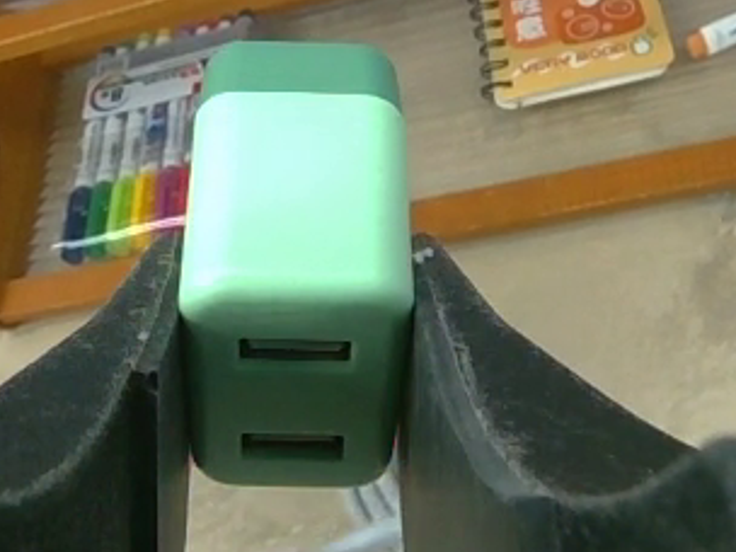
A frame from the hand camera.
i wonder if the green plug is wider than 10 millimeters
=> yes
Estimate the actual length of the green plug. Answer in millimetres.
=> 56
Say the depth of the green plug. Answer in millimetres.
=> 114
